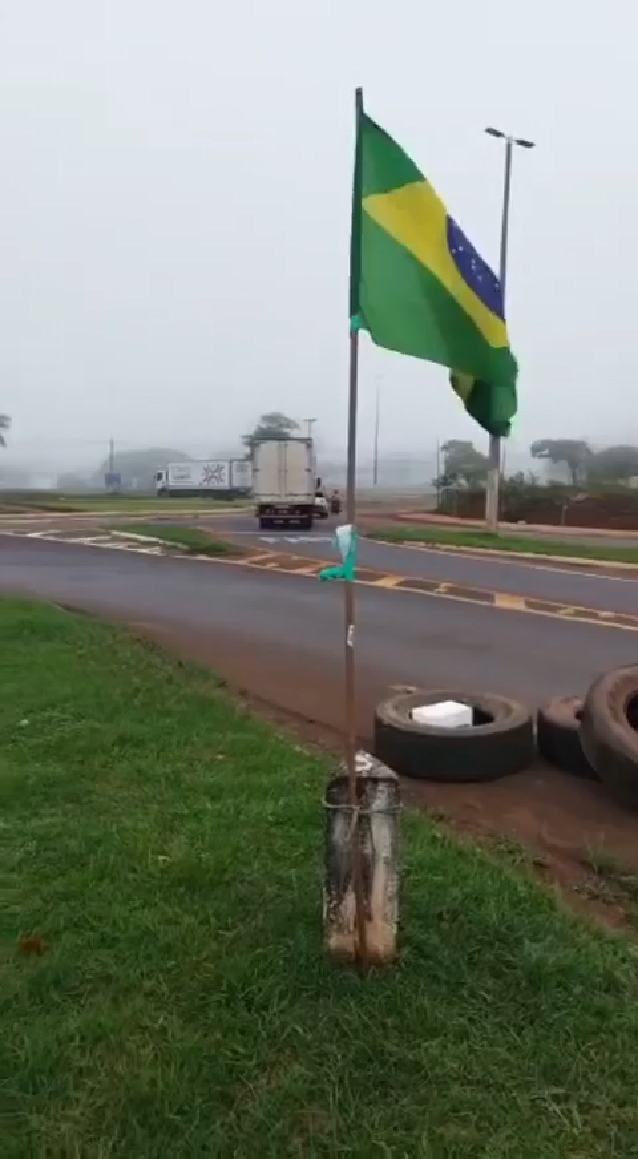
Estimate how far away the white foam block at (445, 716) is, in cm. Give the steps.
Opposite edges: (411, 714), (473, 714)
Physical span ≈ 35.4 cm
Span in the image = 473 - 411 = 62 px
Focal length ≈ 1070 px
Distance = focal length * physical span / span in the image = 1070 * 35.4 / 62 = 610.9 cm
